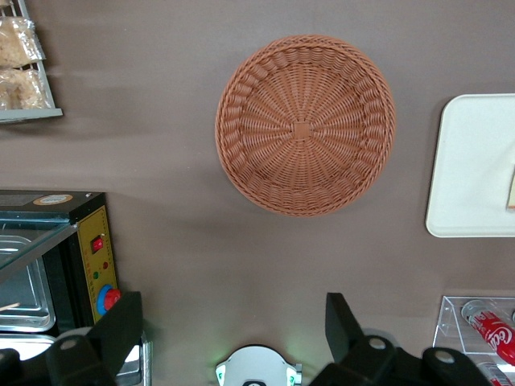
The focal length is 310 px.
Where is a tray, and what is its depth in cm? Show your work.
Location: (475, 164)
Edges: (470, 95), (470, 236)
Size in the image = 236 − 95 = 141 px
True size ≈ 26.9 cm
Distance = focal length × true size / size in the image = 310 × 26.9 / 141 = 59.1 cm
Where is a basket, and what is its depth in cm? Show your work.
Location: (306, 114)
Edges: (305, 35), (305, 215)
Size in the image = 215 − 35 = 180 px
True size ≈ 29.0 cm
Distance = focal length × true size / size in the image = 310 × 29.0 / 180 = 49.9 cm
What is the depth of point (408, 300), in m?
0.663
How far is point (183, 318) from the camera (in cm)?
69.9
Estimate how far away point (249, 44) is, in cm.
52.4
